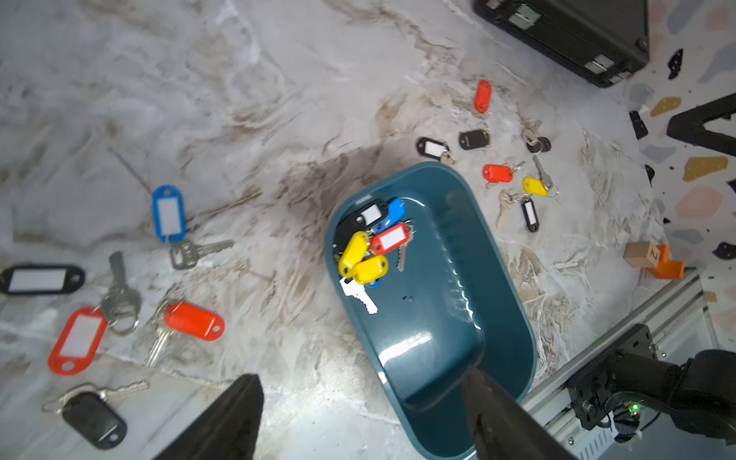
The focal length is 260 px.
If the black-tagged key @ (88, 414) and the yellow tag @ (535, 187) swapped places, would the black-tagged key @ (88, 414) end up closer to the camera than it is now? No
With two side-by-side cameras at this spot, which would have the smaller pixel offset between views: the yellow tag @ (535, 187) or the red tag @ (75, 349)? The yellow tag
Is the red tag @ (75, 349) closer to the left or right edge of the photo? Left
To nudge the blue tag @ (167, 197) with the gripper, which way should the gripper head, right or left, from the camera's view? Left
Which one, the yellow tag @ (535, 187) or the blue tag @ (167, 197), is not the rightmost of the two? The blue tag
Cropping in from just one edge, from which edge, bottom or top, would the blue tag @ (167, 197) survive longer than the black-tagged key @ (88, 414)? Bottom
